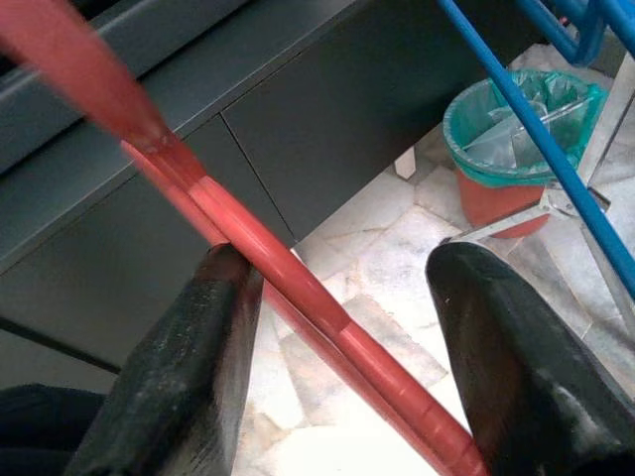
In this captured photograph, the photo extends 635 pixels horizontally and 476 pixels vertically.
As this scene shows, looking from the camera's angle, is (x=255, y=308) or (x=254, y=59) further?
(x=254, y=59)

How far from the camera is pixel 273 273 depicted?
8.3 centimetres

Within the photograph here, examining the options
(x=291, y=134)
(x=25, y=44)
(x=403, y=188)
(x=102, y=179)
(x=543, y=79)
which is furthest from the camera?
(x=403, y=188)

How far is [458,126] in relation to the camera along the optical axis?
0.854m

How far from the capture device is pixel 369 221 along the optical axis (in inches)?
36.66

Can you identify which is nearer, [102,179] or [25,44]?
[25,44]

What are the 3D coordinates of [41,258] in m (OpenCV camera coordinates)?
(-0.326, 0.026, 0.468)

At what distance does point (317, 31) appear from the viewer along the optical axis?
55.0 centimetres

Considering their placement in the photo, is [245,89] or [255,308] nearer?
[255,308]

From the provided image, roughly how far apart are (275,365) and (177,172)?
30.07 inches

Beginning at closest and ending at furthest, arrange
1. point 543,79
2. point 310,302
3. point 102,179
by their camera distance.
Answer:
point 310,302 → point 102,179 → point 543,79

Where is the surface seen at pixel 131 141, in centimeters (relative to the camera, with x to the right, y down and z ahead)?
(-3.7, -1.9, 7.9)

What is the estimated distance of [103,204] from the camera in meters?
0.479

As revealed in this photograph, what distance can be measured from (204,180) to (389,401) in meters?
0.061

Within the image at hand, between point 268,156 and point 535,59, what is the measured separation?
757 mm

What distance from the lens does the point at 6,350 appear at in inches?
19.34

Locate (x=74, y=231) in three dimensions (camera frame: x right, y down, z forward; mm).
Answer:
(-291, -6, 475)

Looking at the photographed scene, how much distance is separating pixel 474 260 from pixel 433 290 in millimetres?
18

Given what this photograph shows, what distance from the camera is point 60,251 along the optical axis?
1.562 ft

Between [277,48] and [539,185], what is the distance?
48.3cm

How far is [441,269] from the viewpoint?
3.71 inches

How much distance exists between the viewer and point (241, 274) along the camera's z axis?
0.078 m

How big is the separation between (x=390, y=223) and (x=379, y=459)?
475mm
